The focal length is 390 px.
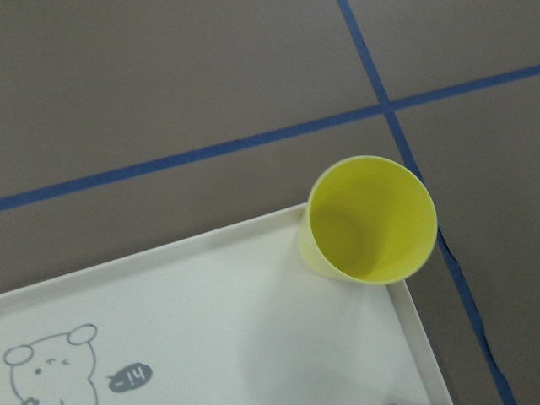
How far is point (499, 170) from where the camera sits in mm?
340

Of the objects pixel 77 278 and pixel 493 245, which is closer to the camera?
pixel 77 278

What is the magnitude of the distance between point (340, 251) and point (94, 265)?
0.591 feet

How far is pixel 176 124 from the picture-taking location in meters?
0.316

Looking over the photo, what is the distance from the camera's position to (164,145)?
0.310 m

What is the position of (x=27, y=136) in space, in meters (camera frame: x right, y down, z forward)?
(-0.186, -0.053, 0.300)

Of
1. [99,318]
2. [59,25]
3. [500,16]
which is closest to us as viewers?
[99,318]

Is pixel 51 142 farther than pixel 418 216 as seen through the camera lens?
Yes

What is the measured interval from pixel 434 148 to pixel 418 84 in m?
0.063

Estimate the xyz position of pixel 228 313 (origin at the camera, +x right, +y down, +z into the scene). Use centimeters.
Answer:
(-3.0, 7.7, 28.0)

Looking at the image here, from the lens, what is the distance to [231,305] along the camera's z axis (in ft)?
0.923

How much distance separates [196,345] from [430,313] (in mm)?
177

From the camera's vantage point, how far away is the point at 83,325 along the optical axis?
0.267 meters

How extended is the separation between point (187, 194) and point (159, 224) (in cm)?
3.1

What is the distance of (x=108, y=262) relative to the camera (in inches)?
10.83

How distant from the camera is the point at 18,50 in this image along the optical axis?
1.043ft

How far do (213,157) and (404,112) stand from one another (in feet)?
0.563

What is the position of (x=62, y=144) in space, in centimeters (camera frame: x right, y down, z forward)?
(-16.0, -4.6, 30.1)

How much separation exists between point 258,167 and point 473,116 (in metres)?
0.201

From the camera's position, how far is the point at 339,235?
11.82 inches

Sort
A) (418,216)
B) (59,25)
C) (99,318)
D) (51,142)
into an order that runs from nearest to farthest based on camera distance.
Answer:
(418,216)
(99,318)
(51,142)
(59,25)

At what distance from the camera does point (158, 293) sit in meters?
0.278

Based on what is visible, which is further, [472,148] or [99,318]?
[472,148]
